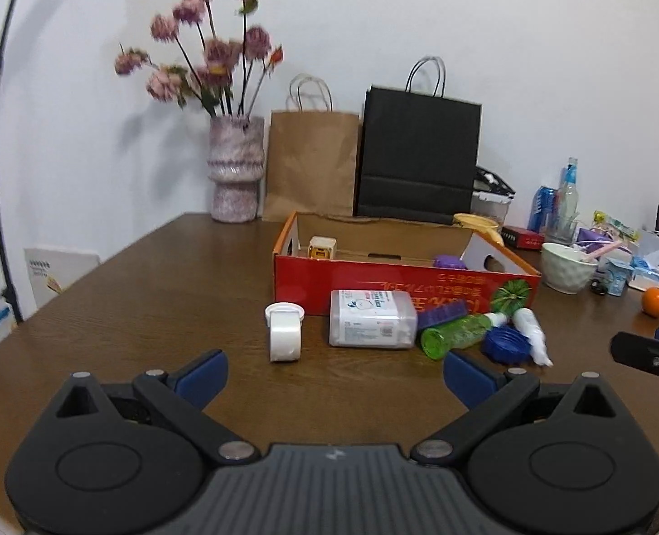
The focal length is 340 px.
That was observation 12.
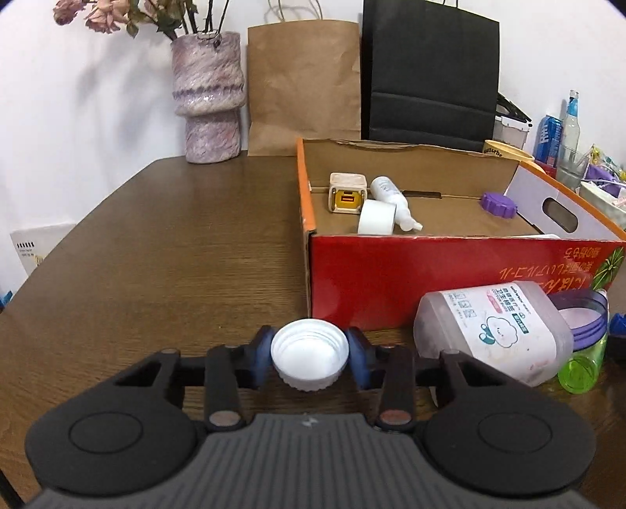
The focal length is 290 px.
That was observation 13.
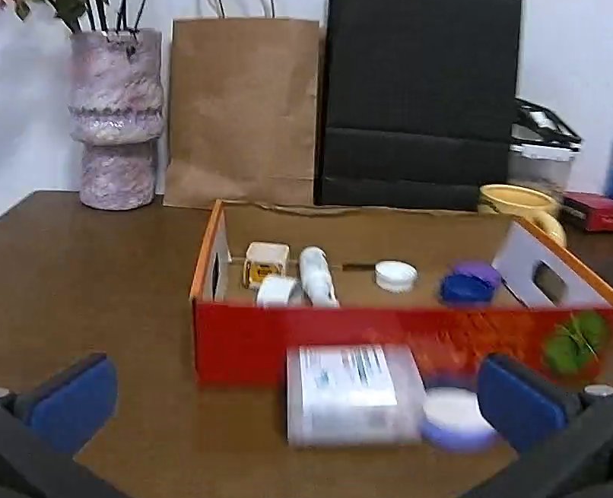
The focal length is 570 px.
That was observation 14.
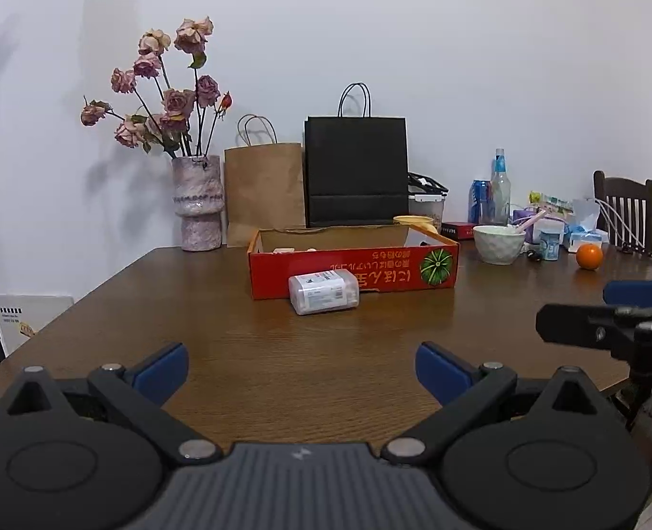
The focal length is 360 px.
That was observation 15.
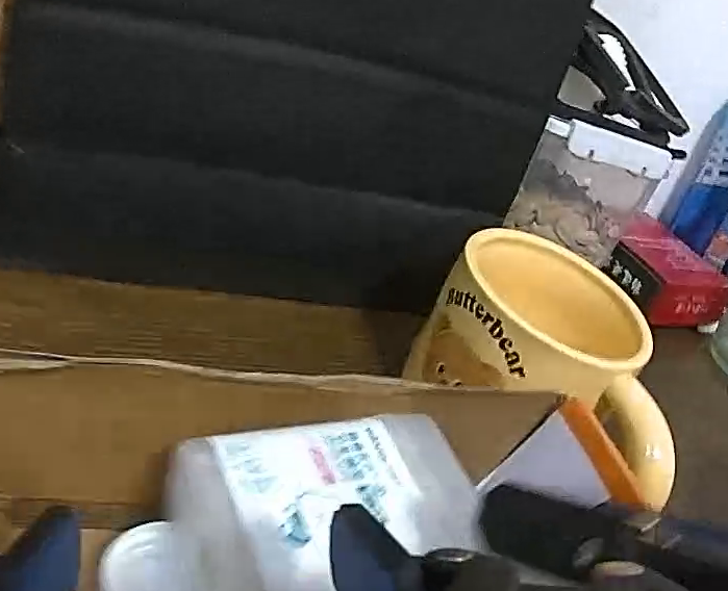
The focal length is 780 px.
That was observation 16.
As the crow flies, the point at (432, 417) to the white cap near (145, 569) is 10.7 centimetres.
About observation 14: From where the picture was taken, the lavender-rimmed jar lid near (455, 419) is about 36.0 centimetres away.
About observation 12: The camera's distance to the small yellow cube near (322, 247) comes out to 52.2 centimetres.
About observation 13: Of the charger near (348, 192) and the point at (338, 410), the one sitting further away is the charger near (348, 192).
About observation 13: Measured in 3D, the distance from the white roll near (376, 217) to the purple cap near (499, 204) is 22.7 centimetres.
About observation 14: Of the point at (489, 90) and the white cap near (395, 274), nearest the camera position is the white cap near (395, 274).
